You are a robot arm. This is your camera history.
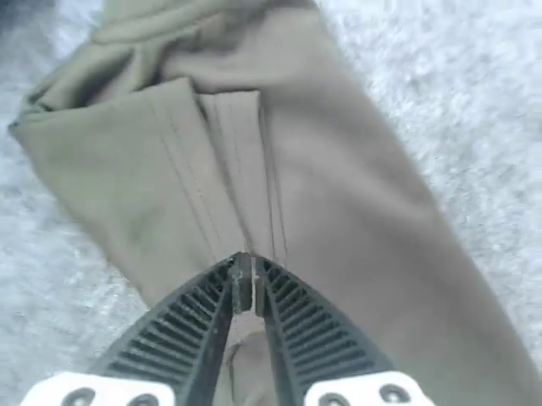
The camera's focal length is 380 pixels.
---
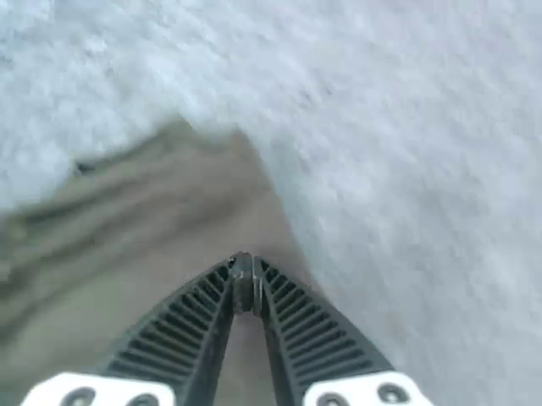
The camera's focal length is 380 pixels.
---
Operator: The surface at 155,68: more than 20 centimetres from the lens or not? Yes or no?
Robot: no
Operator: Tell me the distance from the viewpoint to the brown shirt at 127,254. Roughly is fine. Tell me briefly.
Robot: It's roughly 15 centimetres from the lens.
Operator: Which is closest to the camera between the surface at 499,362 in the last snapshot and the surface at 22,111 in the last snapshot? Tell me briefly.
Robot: It's the surface at 22,111 in the last snapshot.
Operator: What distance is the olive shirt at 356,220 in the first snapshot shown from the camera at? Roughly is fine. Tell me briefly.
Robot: Somewhere near 17 centimetres.
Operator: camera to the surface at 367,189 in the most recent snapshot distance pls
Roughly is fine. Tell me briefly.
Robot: The camera is 18 centimetres from the surface at 367,189 in the most recent snapshot.
